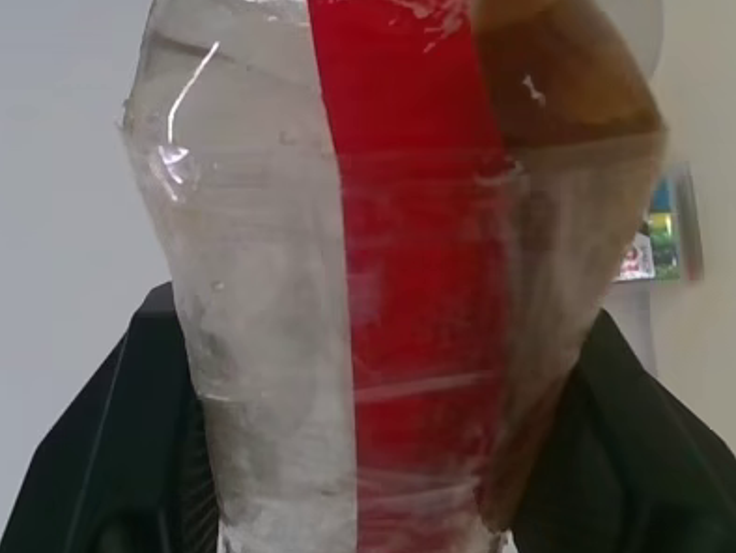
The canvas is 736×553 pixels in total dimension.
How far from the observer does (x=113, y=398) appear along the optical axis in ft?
0.216

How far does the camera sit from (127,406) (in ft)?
0.213

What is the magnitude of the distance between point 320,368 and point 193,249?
0.015 metres

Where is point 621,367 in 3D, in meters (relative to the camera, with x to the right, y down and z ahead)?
(0.023, 0.008, 0.072)

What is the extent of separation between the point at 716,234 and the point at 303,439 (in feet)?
1.492

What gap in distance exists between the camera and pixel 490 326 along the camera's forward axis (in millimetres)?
62

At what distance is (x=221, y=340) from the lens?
6.3 cm

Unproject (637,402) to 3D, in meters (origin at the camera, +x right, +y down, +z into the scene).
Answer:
(0.024, 0.011, 0.069)

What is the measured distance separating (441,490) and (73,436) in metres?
0.034

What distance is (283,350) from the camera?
6.2cm

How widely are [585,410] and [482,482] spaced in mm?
12

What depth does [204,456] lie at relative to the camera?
0.230 feet

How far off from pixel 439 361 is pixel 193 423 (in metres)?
0.023

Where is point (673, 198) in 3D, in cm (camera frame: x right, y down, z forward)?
(19.0, -4.9, 47.9)

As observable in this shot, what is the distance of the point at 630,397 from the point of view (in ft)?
0.226

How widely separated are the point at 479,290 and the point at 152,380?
0.100 feet

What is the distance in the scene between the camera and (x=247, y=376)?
2.55 inches

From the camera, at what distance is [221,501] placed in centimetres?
7.7
